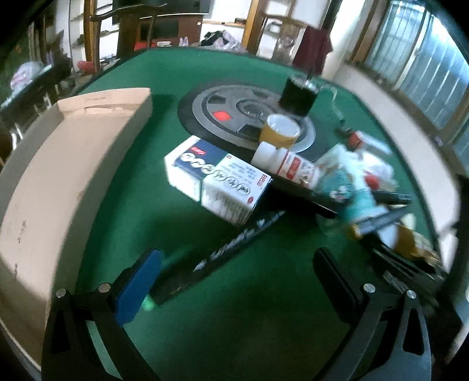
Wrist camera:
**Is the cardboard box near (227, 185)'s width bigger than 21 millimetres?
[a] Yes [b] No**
[a]

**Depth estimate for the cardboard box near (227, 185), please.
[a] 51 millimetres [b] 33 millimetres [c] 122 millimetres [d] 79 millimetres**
[c]

